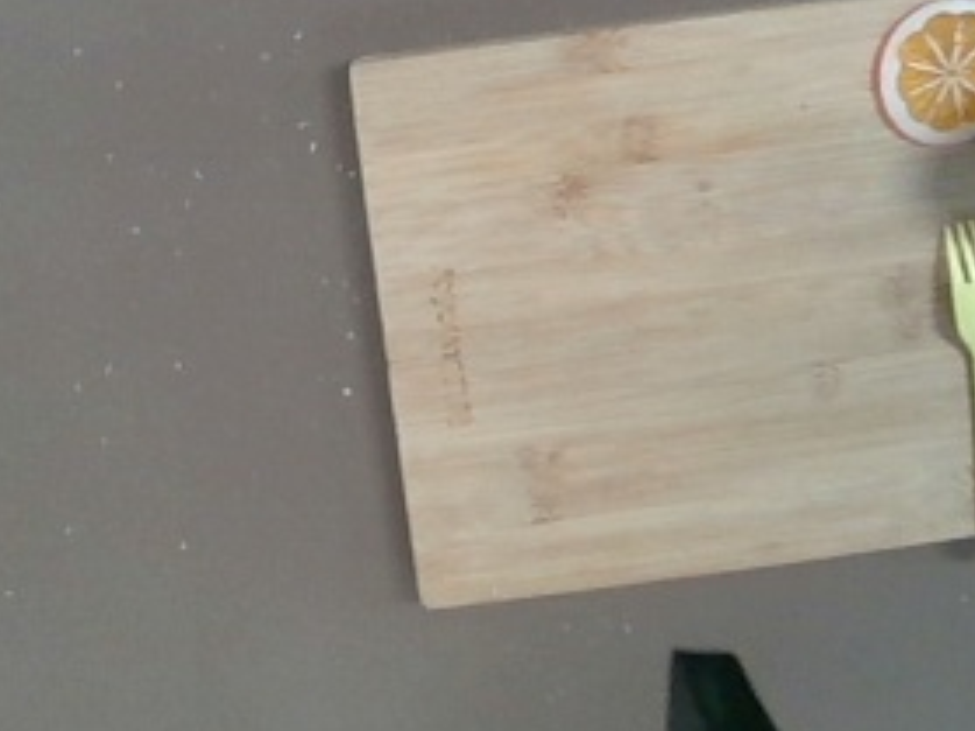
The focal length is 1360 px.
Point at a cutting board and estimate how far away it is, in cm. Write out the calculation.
Position in the image: (669, 323)
Opposite edges: (764, 11), (834, 556)
Size in the image = sqrt((834 - 764)**2 + (556 - 11)**2) = 549 px
Physical size ~ 23.6 cm
Depth = focal length * physical size / size in the image = 1360 * 23.6 / 549 = 58.5 cm
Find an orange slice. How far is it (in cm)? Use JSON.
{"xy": [948, 61], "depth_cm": 52.5}
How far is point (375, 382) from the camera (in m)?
0.569
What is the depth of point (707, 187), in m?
0.538
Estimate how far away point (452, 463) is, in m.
0.564
